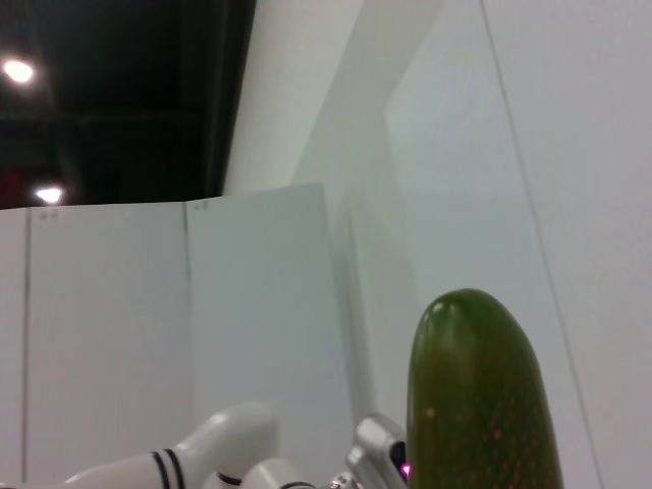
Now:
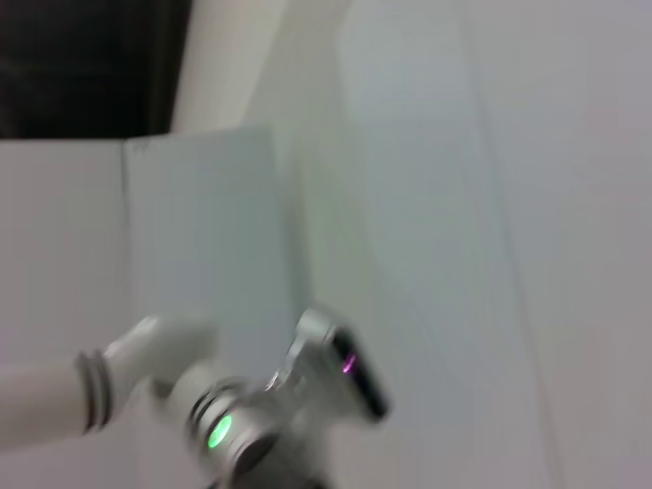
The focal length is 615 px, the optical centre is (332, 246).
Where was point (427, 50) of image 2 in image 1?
[475, 129]
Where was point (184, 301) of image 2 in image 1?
[242, 354]
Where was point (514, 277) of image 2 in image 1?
[569, 359]
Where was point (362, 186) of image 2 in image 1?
[413, 251]
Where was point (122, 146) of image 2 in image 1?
[184, 206]
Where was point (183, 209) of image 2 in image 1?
[241, 265]
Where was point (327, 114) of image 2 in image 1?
[378, 177]
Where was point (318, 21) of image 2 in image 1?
[367, 88]
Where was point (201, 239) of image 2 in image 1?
[257, 294]
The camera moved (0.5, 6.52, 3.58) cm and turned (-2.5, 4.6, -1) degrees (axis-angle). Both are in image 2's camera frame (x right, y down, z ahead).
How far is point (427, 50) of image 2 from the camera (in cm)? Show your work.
Match in image 1: (475, 129)
Lens distortion: small
Without the rotation = (475, 129) rotated by (2.5, -4.6, 1) degrees = (427, 105)
Disparity in y = 105 - 50 = 55 px
Pixels from centre = 105 - 246 = -141 px
Depth = (focal length · move down - pixels from centre · move ahead) / disparity = (615 · 6.52 - (-141) · 3.58) / 55 = (4009.8 - (-504.78)) / 55 = 4514.58 / 55 = 82.1 cm
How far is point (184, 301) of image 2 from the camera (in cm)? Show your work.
Match in image 1: (242, 354)
Lens distortion: small
Without the rotation = (242, 354) rotated by (2.5, -4.6, 1) degrees = (190, 326)
Disparity in y = 326 - 301 = 25 px
Pixels from centre = 326 - 246 = 80 px
Depth = (focal length · move down - pixels from centre · move ahead) / disparity = (615 · 6.52 - 80 · 3.58) / 25 = (4009.8 - 286.4) / 25 = 3723.4 / 25 = 148.9 cm
